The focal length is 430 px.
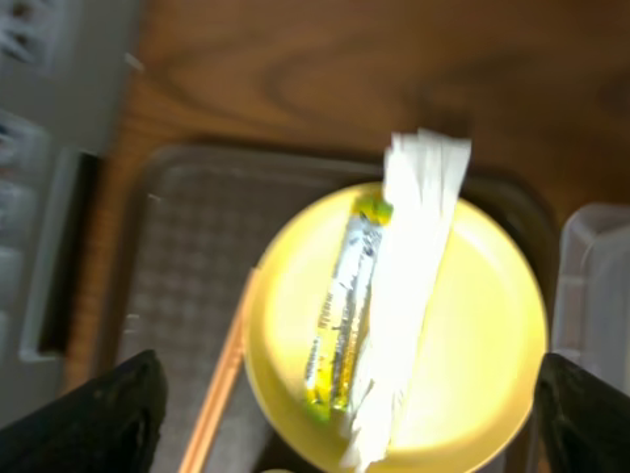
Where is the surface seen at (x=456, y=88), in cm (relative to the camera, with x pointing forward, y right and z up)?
(28.9, 9.9, 10.3)

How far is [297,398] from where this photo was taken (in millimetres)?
287

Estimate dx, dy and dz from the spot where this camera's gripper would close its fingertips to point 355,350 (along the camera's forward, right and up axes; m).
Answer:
(0.167, 0.018, -0.036)

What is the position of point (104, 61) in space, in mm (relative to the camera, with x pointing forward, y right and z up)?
(327, -156, 131)

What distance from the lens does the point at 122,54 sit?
13.48 inches

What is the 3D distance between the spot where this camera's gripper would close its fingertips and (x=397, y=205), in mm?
170

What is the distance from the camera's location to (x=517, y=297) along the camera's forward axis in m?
0.254

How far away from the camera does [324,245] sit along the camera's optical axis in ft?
0.948

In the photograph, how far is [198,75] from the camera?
333mm

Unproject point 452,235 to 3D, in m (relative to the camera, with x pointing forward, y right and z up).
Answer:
(0.268, 0.088, 0.000)

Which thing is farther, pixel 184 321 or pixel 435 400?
pixel 184 321

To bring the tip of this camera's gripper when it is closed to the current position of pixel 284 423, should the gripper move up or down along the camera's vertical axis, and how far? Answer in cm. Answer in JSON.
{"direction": "down", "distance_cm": 8.5}

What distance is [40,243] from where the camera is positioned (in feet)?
0.981

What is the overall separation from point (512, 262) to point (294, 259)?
5.51 inches

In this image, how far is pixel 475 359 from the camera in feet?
0.863

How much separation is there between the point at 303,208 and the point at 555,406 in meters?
0.232

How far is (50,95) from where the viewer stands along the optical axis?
290 mm

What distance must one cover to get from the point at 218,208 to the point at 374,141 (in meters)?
0.123

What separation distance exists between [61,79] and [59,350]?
7.55 inches

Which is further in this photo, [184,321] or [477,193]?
[184,321]

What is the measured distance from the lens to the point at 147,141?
33.7 cm

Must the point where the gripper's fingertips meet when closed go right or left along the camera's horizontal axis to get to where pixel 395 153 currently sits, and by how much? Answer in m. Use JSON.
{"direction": "right", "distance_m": 0.041}

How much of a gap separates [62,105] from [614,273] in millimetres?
373

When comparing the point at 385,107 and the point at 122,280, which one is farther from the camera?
the point at 122,280

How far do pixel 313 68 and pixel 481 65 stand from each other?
0.120m
